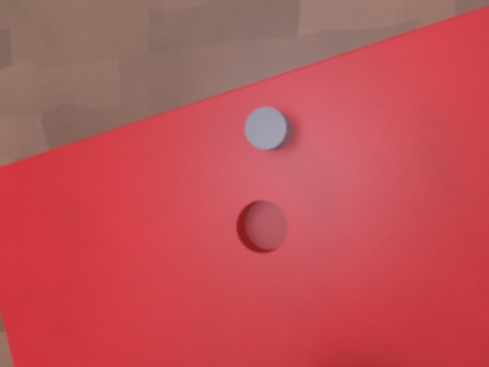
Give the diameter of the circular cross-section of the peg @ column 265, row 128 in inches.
0.5 inches.
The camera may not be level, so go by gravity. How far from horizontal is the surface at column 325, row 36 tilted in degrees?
0°.
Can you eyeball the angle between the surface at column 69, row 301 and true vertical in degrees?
90°.
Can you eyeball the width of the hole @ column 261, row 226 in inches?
0.6 inches.
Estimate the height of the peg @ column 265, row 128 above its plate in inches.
0.4 inches.
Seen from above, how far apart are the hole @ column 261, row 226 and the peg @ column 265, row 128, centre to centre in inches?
1.1 inches.
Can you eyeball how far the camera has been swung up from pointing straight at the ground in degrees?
15°.
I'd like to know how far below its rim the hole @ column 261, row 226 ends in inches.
0.4 inches.
